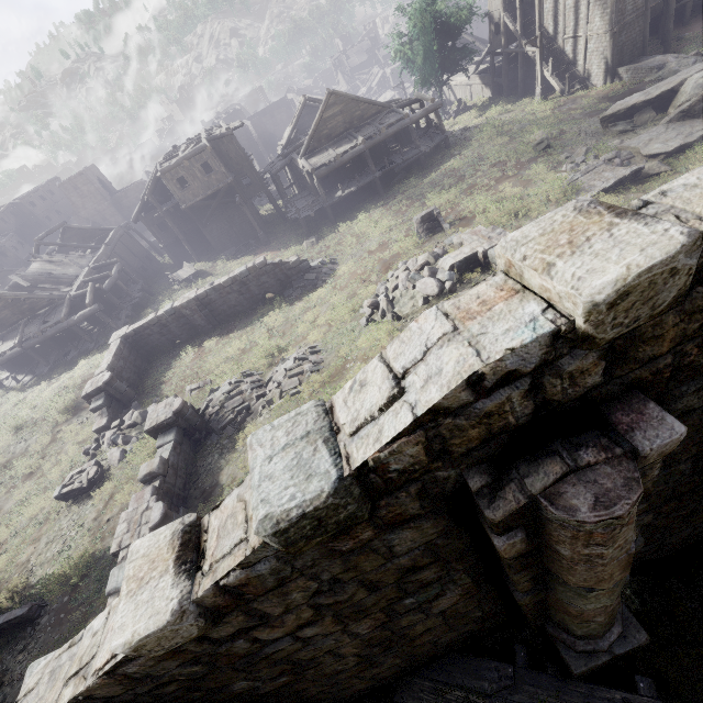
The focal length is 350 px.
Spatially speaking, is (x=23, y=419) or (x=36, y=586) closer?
(x=36, y=586)

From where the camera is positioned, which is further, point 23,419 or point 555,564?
point 23,419

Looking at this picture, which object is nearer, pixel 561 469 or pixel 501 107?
pixel 561 469

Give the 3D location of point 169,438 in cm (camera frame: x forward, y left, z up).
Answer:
(1327, 686, -330)

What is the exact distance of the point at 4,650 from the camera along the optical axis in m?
10.4

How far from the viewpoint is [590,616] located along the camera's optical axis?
3479 millimetres

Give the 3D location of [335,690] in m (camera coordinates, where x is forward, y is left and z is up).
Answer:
(4.96, 0.22, -4.78)

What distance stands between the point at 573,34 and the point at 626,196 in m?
24.3

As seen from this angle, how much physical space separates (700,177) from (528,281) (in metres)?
1.29

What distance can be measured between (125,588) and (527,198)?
19.7 meters

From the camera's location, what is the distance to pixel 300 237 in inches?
1202

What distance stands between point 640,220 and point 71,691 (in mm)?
5242

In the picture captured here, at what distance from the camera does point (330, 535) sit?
225 cm

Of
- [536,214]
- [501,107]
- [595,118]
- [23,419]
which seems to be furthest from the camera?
[501,107]

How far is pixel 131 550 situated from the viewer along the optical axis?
288 cm

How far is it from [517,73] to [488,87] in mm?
3177

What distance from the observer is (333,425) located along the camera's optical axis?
2389mm

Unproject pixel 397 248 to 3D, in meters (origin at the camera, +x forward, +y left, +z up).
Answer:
(18.89, -2.45, 5.52)

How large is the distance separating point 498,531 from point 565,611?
2.22 meters

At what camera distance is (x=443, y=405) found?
1.94 metres

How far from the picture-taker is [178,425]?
13.8 meters

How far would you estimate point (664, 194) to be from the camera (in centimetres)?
218

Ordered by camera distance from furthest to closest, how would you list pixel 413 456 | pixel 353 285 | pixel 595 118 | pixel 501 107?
pixel 501 107, pixel 595 118, pixel 353 285, pixel 413 456
